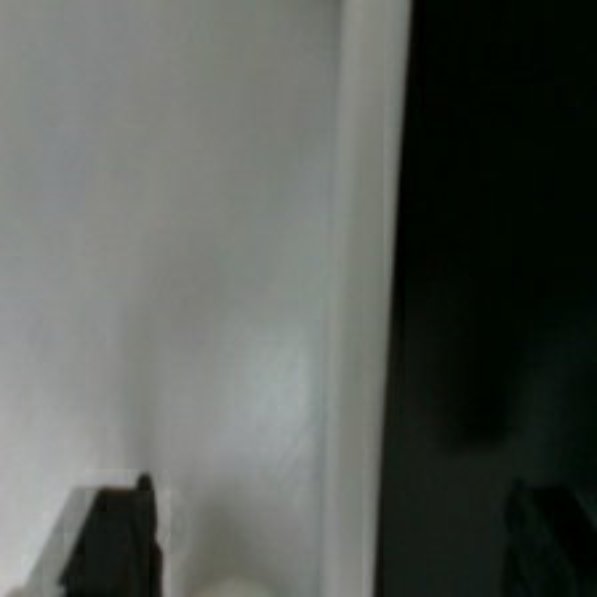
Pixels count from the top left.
- i need the depth for pixel <478, 449>
Use centimetres. Roughly is fine.
= 10
- i need the depth for pixel <307, 97>
Use centimetres. Roughly is fine.
= 8
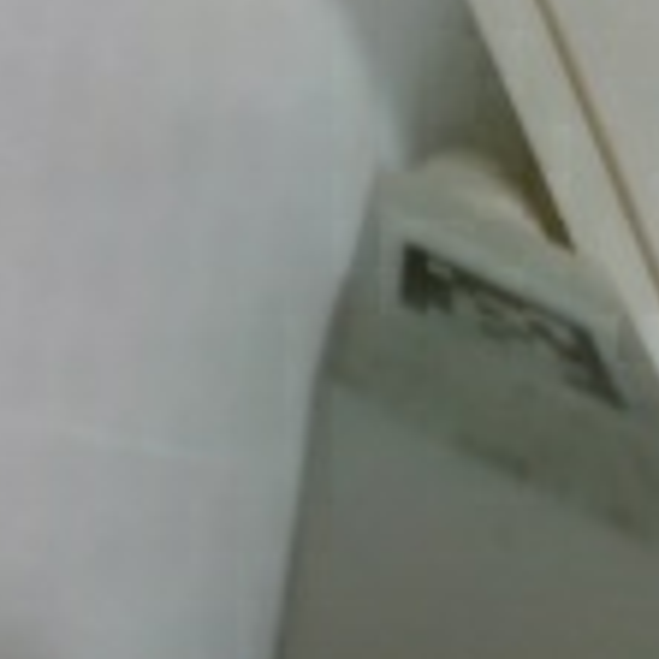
- i need the depth for pixel <299, 38>
Use centimetres. Roughly is fine.
= 14
- i need the depth for pixel <86, 620>
Use centimetres. Roughly is fine.
= 16
